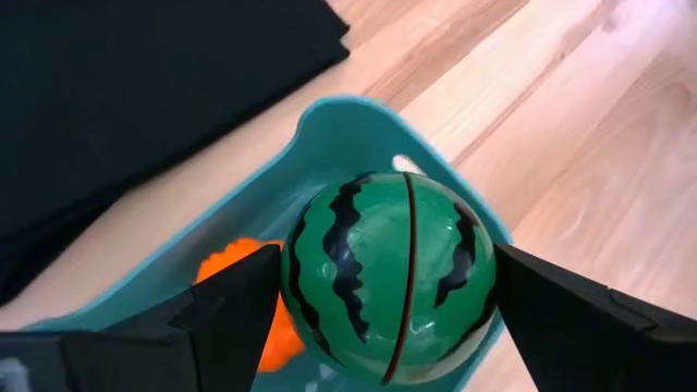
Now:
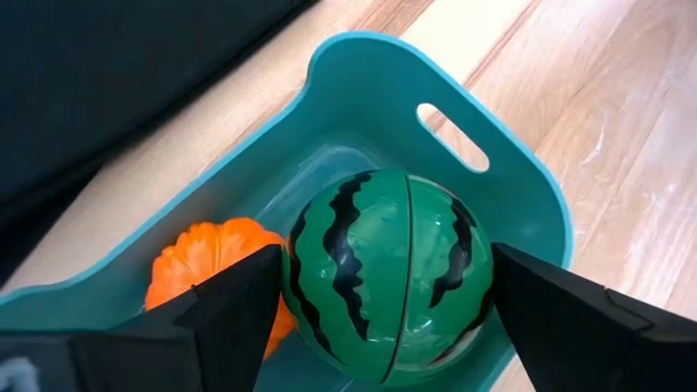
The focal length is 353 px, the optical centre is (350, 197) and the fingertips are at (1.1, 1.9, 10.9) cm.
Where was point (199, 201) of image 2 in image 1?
[207, 228]
